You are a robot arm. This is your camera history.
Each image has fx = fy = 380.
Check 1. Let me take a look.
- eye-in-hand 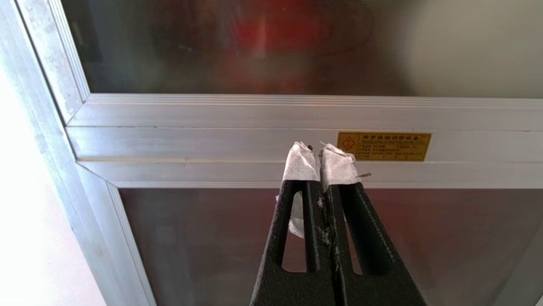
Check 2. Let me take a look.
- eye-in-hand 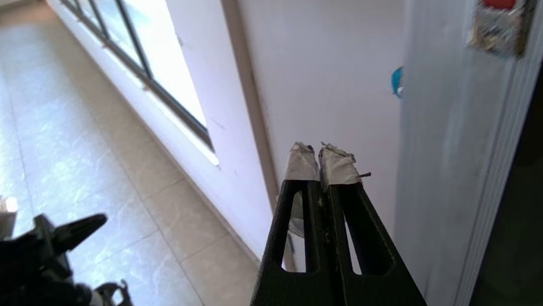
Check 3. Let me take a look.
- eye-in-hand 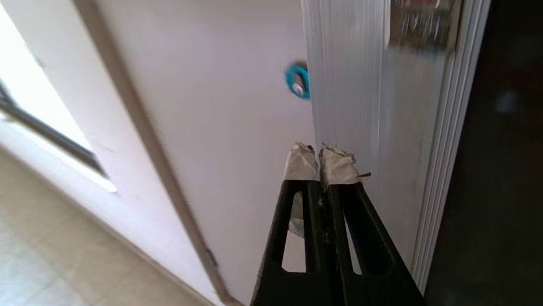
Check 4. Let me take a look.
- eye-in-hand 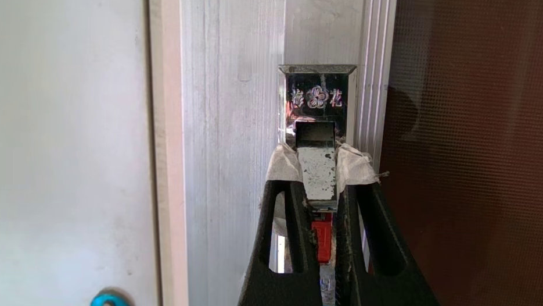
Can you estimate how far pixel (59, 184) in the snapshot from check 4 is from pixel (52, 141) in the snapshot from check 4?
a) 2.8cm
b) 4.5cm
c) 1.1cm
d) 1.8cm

b) 4.5cm

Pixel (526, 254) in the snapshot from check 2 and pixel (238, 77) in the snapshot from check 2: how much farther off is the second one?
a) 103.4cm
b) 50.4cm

b) 50.4cm

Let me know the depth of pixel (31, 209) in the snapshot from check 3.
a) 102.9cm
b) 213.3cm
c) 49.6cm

b) 213.3cm

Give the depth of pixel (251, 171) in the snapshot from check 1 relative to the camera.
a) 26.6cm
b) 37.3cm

b) 37.3cm

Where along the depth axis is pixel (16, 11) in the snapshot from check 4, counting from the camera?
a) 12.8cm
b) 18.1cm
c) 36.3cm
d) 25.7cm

c) 36.3cm

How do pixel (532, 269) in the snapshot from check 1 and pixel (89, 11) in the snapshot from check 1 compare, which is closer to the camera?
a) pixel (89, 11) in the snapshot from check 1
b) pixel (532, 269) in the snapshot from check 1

a) pixel (89, 11) in the snapshot from check 1

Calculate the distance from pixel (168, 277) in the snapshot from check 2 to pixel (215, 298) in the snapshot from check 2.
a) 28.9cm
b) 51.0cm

a) 28.9cm

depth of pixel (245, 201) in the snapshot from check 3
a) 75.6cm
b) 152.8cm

a) 75.6cm

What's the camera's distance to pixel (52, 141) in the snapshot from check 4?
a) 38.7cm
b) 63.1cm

a) 38.7cm

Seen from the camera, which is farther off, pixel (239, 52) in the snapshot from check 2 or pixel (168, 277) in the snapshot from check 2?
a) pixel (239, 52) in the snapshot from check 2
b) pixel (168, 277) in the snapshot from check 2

b) pixel (168, 277) in the snapshot from check 2

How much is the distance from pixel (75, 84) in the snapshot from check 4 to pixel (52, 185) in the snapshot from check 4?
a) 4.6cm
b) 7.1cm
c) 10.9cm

c) 10.9cm

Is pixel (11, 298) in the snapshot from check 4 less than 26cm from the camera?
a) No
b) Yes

a) No

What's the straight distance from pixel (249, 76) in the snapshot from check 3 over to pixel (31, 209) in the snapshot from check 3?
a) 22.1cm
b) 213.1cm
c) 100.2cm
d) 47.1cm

b) 213.1cm

